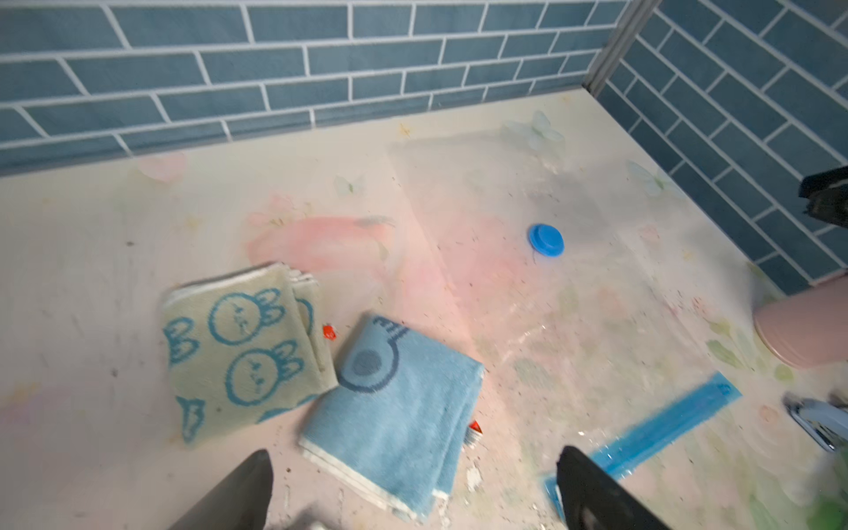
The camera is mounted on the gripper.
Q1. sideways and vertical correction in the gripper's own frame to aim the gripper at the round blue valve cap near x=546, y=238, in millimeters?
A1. right 187 millimeters, down 49 millimeters

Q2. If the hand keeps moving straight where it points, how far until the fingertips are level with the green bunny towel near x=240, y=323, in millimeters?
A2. 177 millimeters

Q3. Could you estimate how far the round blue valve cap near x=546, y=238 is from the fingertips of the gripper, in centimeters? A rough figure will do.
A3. 39 centimeters

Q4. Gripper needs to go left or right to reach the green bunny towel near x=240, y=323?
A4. left

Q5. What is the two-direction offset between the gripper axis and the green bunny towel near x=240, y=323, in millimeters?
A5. left 168 millimeters, down 72 millimeters

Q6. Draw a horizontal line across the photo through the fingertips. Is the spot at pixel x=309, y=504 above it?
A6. no

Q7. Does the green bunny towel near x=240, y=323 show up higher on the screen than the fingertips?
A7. yes

